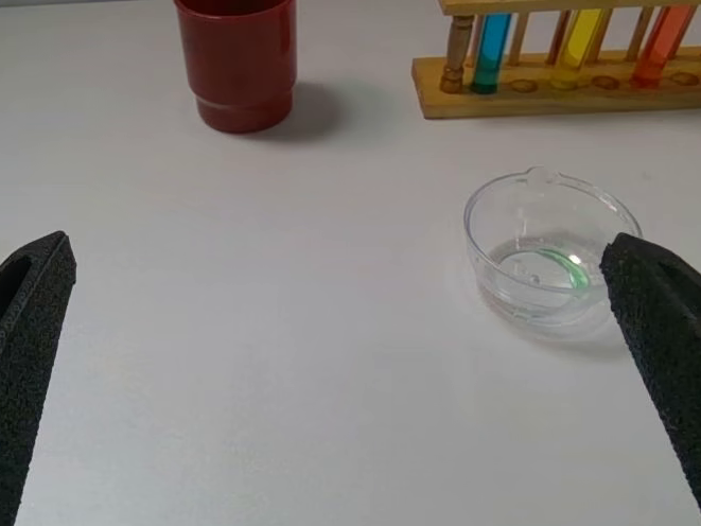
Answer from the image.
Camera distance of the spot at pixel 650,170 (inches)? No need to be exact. About 18 inches.
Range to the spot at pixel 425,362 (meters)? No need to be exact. About 0.35 meters.
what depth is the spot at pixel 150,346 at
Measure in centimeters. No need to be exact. About 35 centimeters.
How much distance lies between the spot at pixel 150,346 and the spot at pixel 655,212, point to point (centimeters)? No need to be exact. About 31 centimeters.
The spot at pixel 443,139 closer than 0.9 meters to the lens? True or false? True.
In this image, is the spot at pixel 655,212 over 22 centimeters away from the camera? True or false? True.
